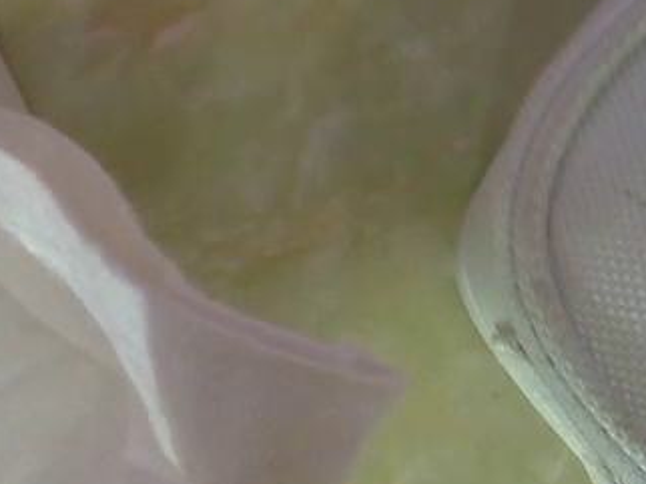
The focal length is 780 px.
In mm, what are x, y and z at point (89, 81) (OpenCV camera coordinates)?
(-69, -47, 225)

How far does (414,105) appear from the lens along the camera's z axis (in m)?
0.216

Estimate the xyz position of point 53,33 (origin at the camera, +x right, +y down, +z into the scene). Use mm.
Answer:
(-81, -62, 228)

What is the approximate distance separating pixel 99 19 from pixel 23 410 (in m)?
0.116

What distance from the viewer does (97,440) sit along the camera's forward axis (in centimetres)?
21.0

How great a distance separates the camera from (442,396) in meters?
0.205

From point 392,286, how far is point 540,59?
72 millimetres

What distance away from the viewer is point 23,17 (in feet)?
0.752

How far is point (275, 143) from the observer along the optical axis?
218 millimetres

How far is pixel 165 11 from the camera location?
0.740 feet

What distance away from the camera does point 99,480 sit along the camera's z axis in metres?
0.208

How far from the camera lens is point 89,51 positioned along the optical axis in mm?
226

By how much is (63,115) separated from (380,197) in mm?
95

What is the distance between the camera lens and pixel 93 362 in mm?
213

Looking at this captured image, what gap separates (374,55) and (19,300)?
12.2 centimetres

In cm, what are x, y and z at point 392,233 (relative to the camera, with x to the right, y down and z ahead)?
(1.8, -0.2, 21.2)

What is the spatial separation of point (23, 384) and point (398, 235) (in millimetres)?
113

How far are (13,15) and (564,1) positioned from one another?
0.159m
